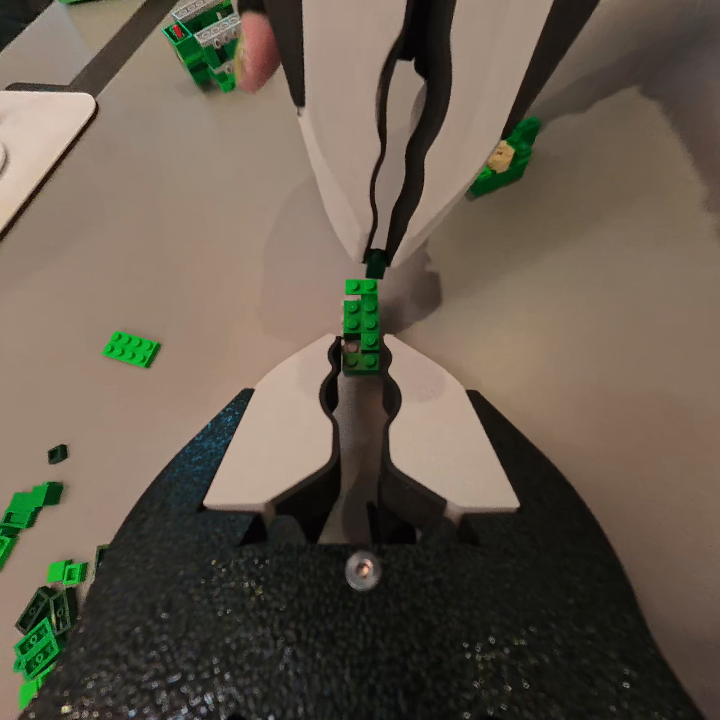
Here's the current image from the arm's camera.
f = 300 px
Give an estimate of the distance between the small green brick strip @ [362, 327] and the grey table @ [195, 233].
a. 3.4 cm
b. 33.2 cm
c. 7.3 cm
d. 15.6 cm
d. 15.6 cm
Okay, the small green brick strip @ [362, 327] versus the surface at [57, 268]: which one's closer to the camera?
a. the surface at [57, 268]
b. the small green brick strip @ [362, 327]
b. the small green brick strip @ [362, 327]
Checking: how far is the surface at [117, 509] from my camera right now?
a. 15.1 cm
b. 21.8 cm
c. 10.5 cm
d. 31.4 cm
a. 15.1 cm
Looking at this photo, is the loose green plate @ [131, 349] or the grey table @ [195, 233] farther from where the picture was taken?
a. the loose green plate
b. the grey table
b. the grey table
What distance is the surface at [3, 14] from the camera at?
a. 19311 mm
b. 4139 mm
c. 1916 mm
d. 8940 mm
c. 1916 mm
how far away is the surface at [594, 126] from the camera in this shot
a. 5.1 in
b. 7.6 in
b. 7.6 in
